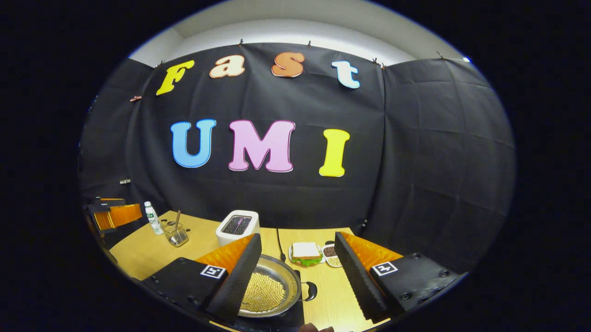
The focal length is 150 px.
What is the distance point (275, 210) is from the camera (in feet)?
2.76

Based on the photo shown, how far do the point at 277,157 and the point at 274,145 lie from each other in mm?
70

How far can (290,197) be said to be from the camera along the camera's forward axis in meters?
0.84

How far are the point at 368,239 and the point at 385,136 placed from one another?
83.2cm

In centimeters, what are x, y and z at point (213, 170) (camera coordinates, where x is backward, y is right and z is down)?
(-75.8, -46.7, 0.3)

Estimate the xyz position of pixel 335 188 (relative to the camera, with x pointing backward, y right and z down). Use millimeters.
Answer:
(-871, 242, 127)

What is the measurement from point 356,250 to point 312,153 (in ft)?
2.46

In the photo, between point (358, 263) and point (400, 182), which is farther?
point (400, 182)

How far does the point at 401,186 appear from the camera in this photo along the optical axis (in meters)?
0.73

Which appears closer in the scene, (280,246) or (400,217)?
(280,246)

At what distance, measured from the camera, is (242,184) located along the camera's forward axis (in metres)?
0.80

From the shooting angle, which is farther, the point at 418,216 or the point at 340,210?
the point at 340,210

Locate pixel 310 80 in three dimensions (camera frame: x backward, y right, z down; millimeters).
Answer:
(-757, 90, -617)

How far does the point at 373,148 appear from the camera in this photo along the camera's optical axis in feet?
2.85

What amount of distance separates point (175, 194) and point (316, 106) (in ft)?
3.56

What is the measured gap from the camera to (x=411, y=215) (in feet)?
2.07

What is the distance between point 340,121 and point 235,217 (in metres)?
0.80

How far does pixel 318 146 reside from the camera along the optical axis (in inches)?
32.30

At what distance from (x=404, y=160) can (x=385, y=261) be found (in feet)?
2.93

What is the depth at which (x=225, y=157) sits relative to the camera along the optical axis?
0.76 metres

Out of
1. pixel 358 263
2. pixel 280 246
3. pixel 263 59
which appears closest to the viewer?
pixel 358 263

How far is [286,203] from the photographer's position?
0.84 metres

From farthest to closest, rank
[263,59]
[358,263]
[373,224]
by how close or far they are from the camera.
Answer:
1. [373,224]
2. [263,59]
3. [358,263]
